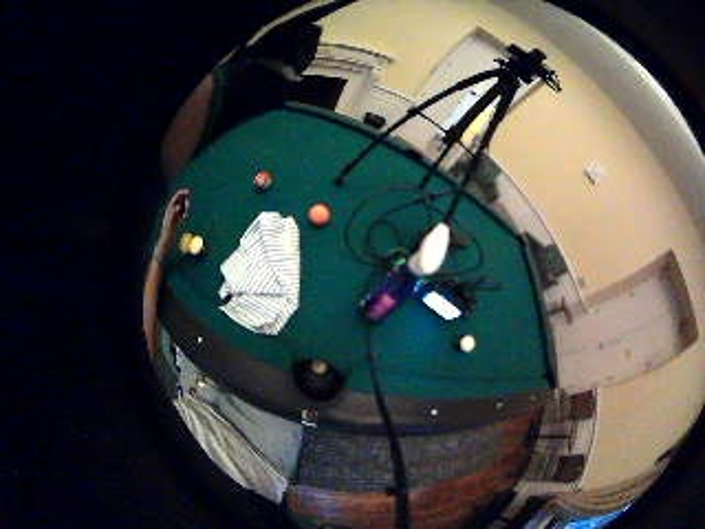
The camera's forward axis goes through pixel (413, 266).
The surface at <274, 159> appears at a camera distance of 490 millimetres.
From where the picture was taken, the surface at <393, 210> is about 615 millimetres away.
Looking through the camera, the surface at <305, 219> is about 448 millimetres away.
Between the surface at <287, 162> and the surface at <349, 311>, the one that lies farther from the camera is the surface at <287, 162>.
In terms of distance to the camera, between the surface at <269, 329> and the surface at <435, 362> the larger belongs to the surface at <435, 362>.
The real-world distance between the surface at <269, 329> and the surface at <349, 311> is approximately 190 millimetres.
